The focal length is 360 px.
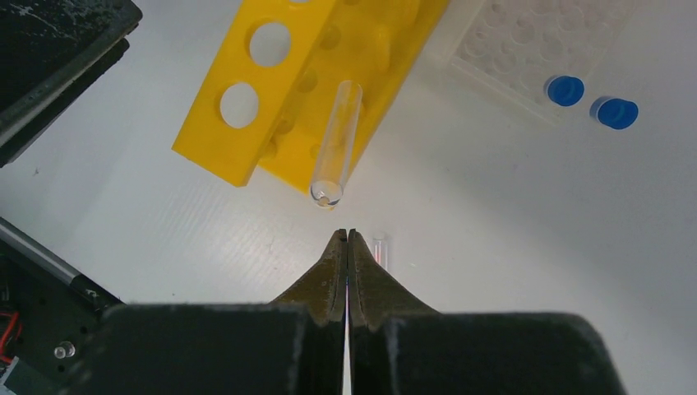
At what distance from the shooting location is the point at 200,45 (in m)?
0.254

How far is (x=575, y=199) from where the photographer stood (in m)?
0.242

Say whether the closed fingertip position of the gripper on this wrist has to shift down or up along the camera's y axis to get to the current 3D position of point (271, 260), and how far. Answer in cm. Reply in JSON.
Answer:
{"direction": "down", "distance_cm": 3.0}

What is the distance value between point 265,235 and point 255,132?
116 mm

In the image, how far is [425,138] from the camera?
0.808 ft

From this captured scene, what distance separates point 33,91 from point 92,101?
7.43 inches

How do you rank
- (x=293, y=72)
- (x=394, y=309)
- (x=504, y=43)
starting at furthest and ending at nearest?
(x=504, y=43)
(x=293, y=72)
(x=394, y=309)

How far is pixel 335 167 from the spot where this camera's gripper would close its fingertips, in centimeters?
3.2

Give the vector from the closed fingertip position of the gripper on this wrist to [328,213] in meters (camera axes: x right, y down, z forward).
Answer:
(-0.015, -0.005, 0.109)

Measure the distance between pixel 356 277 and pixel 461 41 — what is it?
20.3 cm

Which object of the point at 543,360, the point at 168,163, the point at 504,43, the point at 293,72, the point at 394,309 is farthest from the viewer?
the point at 168,163

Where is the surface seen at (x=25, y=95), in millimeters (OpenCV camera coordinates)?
(-100, -31, 107)

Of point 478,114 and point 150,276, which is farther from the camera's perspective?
point 150,276

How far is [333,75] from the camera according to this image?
234mm

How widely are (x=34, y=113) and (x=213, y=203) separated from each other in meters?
0.158

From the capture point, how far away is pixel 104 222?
0.273 meters

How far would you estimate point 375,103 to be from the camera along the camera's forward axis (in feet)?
0.765

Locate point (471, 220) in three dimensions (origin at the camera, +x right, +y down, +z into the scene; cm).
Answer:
(8.4, 1.6, 25.0)

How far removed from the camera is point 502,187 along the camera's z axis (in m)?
0.245

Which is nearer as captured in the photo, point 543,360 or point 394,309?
point 543,360

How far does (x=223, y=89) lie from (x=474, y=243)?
0.623 feet

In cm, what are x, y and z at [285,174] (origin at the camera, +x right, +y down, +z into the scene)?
(-4.6, -1.6, 24.5)

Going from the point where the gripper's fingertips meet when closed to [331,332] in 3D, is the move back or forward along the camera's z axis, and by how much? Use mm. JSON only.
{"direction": "back", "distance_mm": 108}

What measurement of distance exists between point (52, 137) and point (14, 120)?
0.694ft

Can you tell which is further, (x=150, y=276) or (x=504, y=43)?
(x=150, y=276)

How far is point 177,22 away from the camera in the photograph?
25.3 cm

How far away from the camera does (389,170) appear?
251 millimetres
